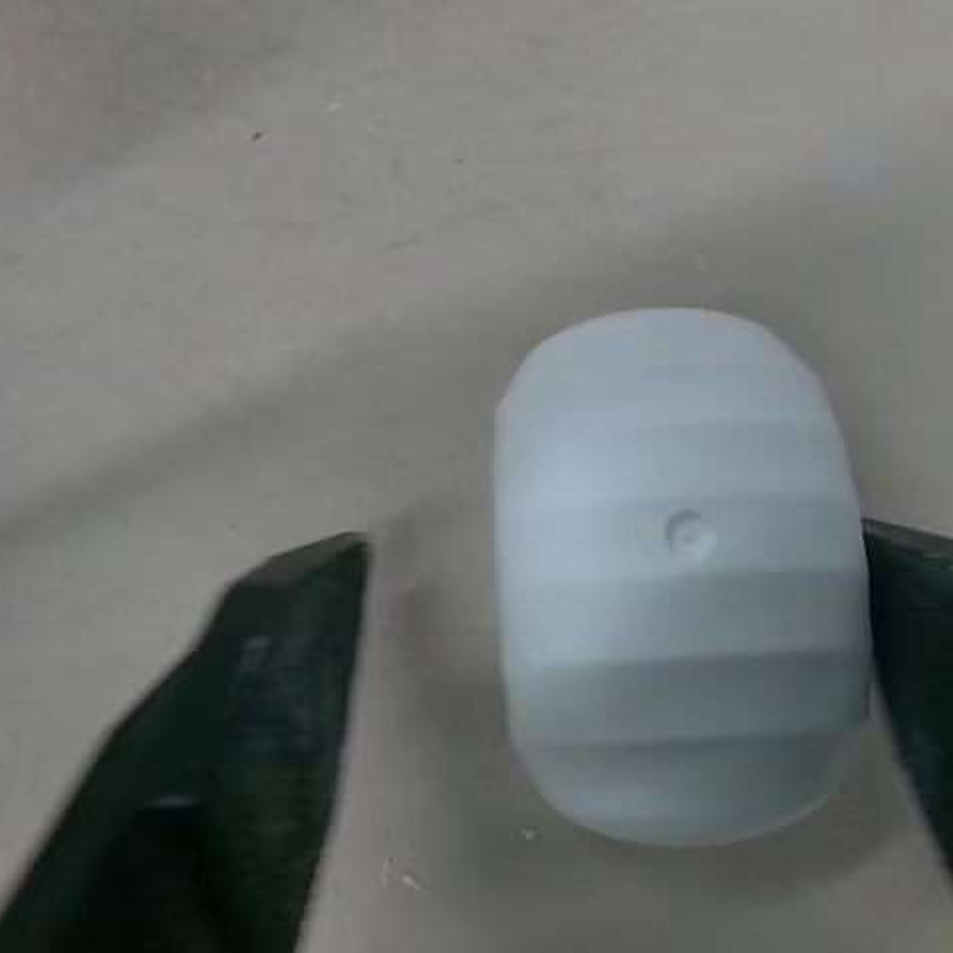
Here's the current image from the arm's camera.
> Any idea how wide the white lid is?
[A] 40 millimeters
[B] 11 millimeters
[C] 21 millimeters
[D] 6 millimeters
A
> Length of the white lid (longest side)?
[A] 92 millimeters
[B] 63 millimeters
B
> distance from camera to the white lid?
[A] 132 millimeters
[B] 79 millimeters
B
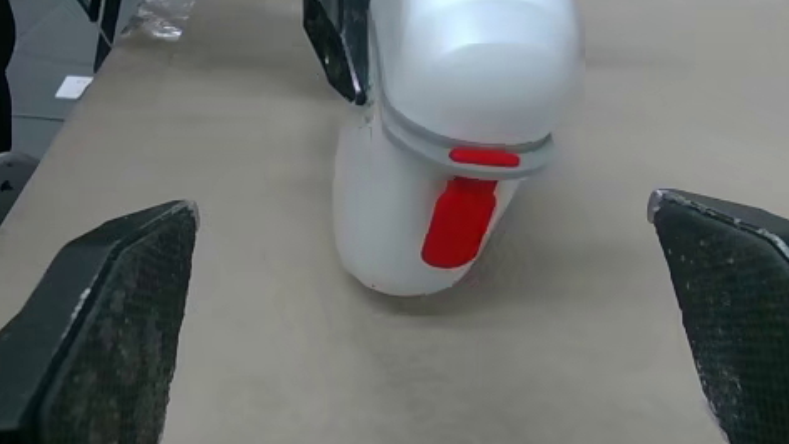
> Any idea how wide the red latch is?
14 millimeters.
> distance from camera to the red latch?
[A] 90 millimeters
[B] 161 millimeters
B
